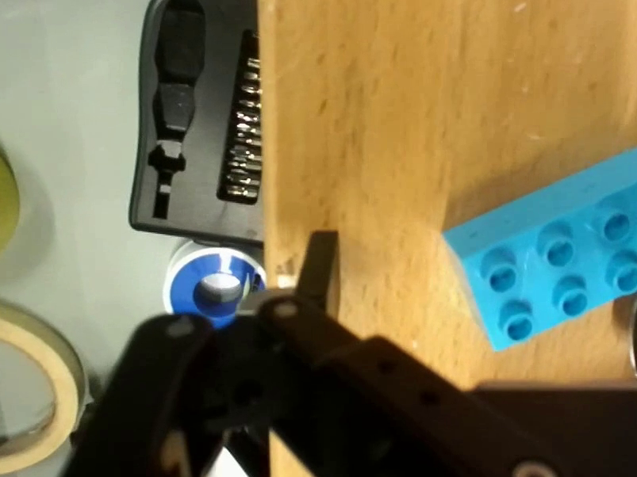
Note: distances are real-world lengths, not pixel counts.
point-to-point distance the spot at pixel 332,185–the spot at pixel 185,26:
15 cm
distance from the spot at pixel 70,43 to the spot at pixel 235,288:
14 cm
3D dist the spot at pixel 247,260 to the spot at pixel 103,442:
22 cm
